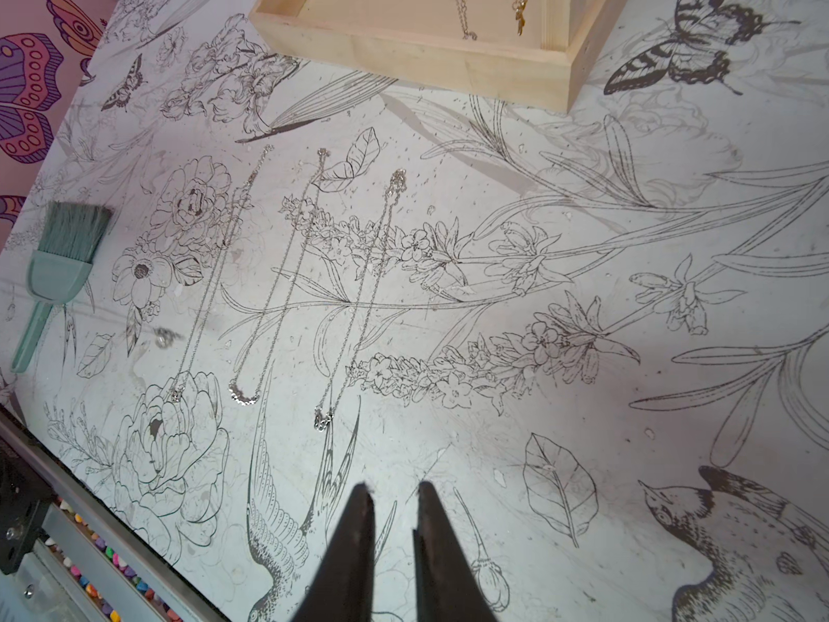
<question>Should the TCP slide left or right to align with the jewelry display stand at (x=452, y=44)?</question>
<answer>right</answer>
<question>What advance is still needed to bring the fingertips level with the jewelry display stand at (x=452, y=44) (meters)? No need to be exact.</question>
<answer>0.21</answer>
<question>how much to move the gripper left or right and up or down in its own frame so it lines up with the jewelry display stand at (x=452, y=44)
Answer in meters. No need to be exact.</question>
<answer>right: 0.04, then up: 0.13</answer>
